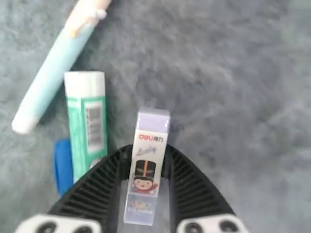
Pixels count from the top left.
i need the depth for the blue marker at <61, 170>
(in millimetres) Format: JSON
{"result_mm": 130}
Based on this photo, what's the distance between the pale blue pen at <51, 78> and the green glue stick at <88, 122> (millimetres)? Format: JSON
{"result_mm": 31}
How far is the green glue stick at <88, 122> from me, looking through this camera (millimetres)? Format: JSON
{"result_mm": 116}
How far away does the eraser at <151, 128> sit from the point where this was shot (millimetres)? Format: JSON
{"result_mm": 111}
